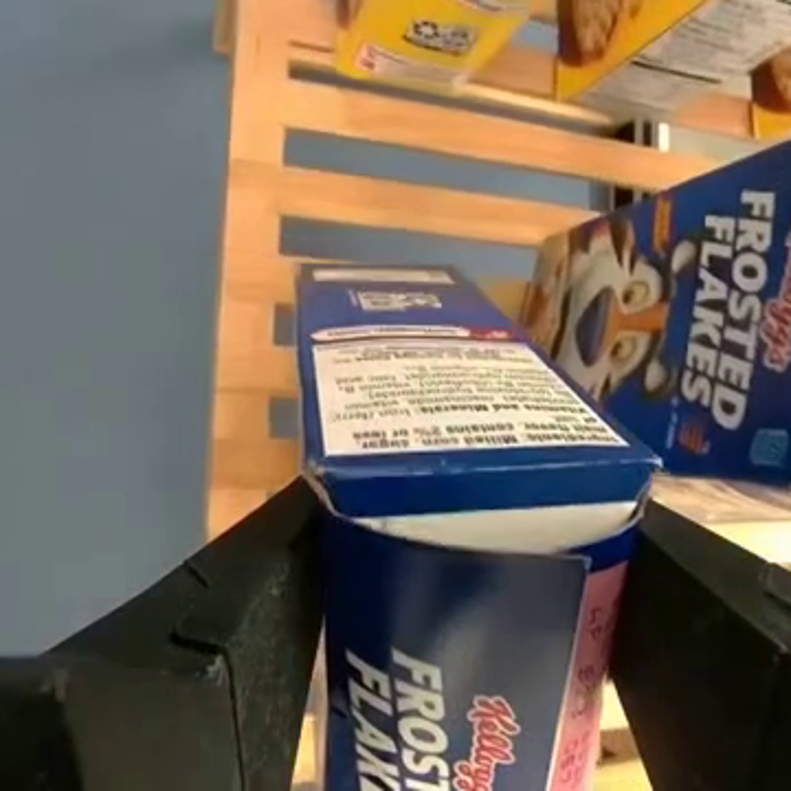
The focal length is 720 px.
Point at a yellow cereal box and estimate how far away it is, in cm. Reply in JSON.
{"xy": [418, 42], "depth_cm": 19.6}
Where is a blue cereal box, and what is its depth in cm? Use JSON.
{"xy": [477, 475], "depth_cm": 7.9}
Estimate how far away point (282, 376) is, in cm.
21.5
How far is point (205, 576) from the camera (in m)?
0.072
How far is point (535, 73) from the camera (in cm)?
24.2
